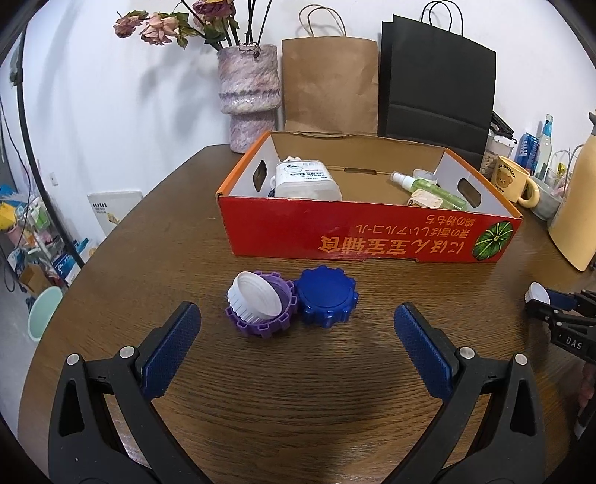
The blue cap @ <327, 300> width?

It measures about 0.046 m.

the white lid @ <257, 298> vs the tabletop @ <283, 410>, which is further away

The white lid is more distant.

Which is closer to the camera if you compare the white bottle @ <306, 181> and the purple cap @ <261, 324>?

The purple cap.

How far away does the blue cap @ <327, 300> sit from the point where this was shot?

Close to 0.166 m.

